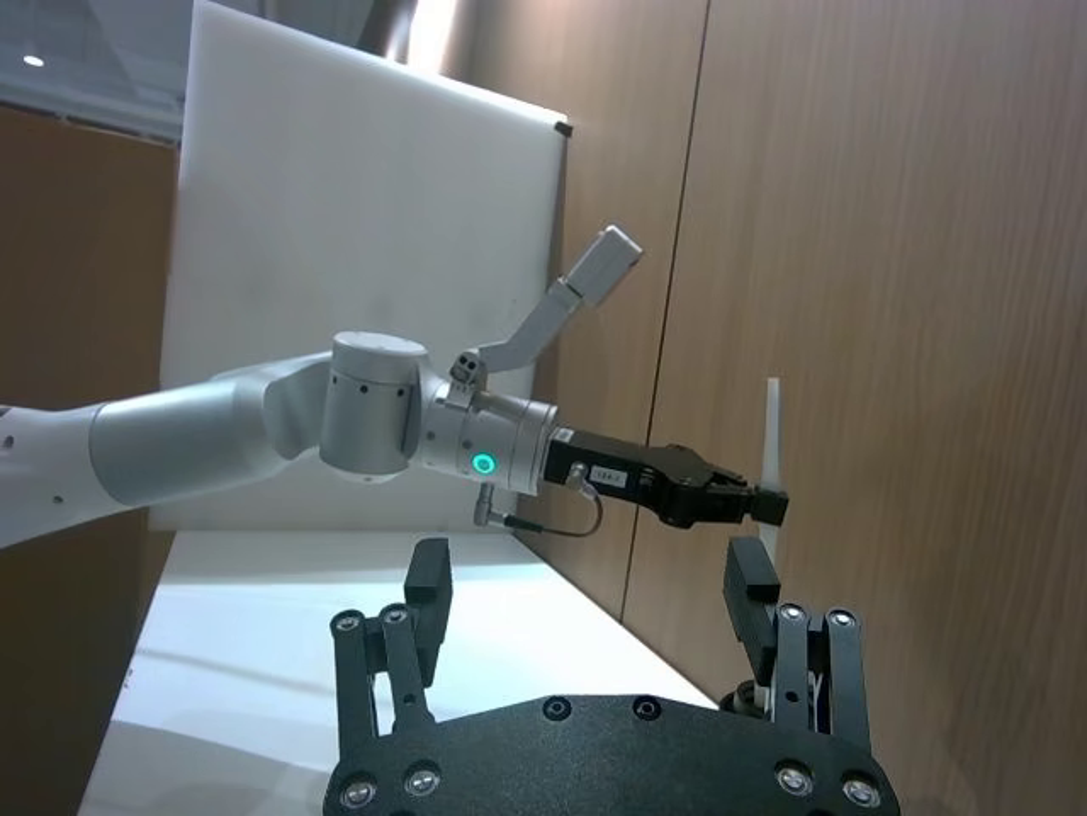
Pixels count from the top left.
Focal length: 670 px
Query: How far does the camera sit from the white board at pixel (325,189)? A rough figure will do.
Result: 93 centimetres
